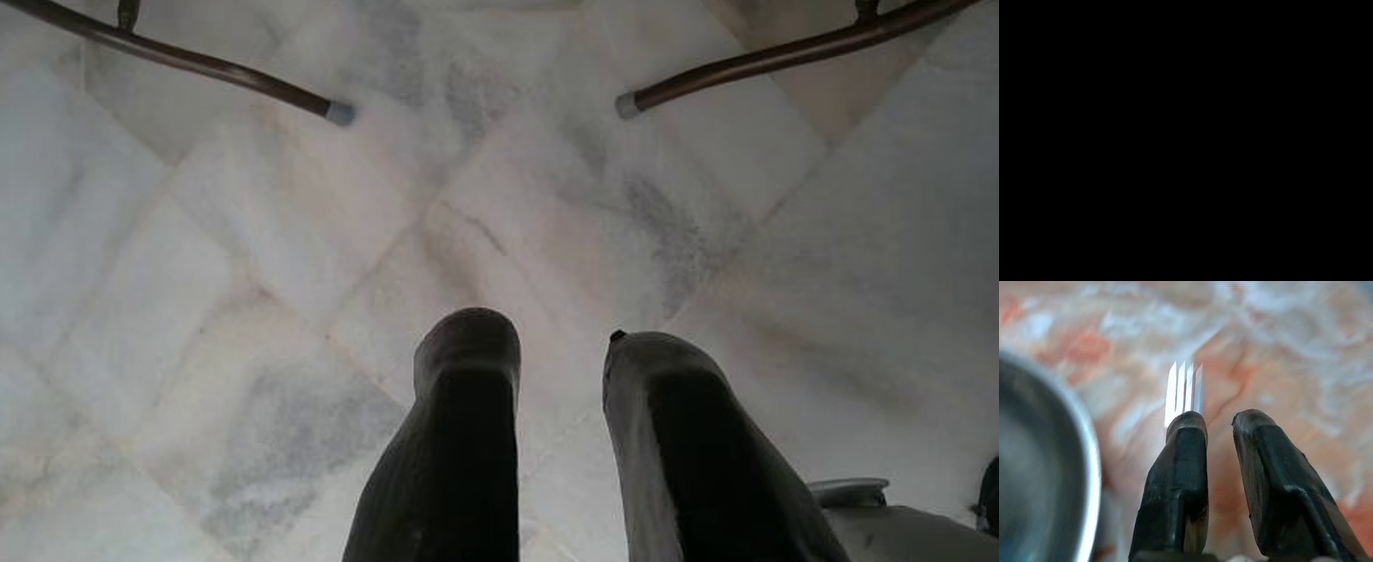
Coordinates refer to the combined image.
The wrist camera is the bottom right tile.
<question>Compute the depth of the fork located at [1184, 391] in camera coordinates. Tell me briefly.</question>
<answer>From where the picture was taken, the fork located at [1184, 391] is about 162 millimetres away.</answer>
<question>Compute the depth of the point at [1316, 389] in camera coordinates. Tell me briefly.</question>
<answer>From where the picture was taken, the point at [1316, 389] is about 187 millimetres away.</answer>
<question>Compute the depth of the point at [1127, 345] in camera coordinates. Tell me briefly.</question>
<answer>From where the picture was taken, the point at [1127, 345] is about 186 millimetres away.</answer>
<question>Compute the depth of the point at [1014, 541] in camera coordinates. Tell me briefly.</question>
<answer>From where the picture was taken, the point at [1014, 541] is about 104 millimetres away.</answer>
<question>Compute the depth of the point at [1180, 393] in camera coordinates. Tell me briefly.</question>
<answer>From where the picture was taken, the point at [1180, 393] is about 160 millimetres away.</answer>
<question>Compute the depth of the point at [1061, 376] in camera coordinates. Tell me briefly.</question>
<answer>From where the picture was taken, the point at [1061, 376] is about 156 millimetres away.</answer>
